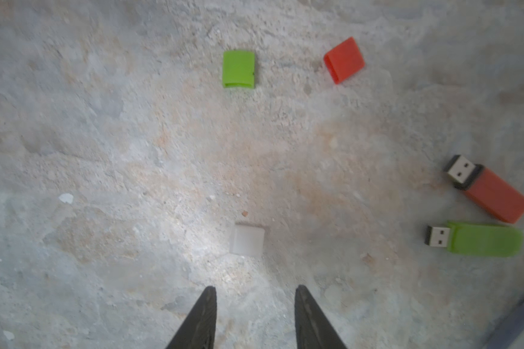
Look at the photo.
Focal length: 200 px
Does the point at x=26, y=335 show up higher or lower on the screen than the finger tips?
lower
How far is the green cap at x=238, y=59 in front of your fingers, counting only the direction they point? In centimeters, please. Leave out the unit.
6.9
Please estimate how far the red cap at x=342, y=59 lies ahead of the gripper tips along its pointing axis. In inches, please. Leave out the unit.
2.7
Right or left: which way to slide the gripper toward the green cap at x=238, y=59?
left
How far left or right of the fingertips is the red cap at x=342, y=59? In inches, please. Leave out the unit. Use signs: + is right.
+1.9
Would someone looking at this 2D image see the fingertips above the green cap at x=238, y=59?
no
